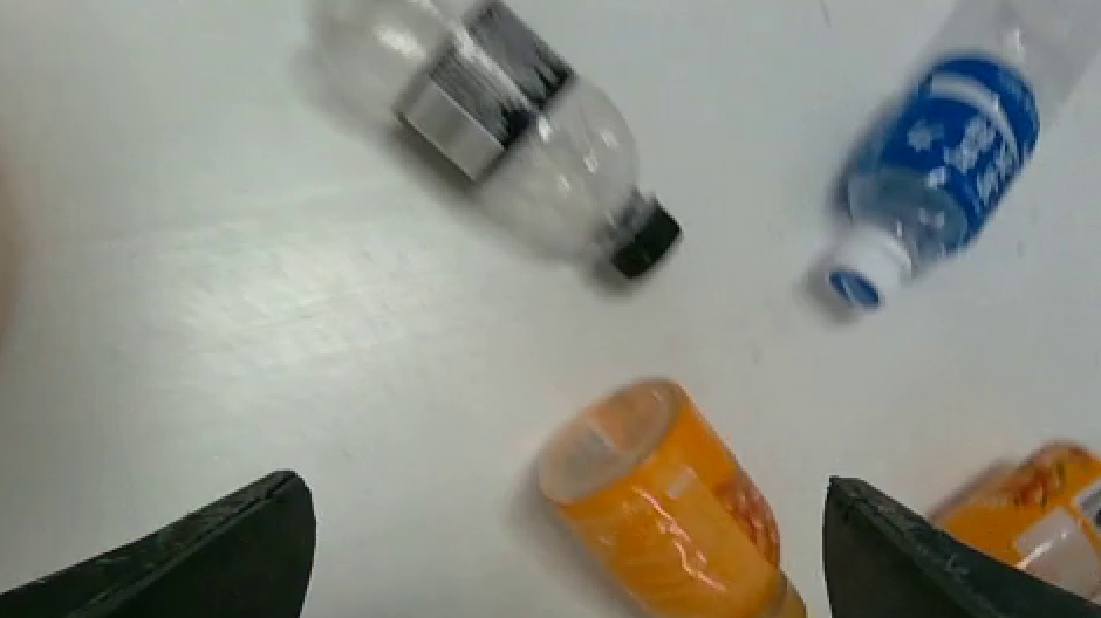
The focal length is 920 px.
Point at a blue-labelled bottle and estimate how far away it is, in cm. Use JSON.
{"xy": [924, 186], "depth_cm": 38.0}
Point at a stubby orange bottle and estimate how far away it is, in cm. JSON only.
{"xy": [643, 478], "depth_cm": 30.9}
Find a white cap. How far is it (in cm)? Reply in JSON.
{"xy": [872, 265], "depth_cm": 38.1}
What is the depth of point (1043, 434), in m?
0.462
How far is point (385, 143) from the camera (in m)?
0.358
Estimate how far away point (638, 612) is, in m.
0.380
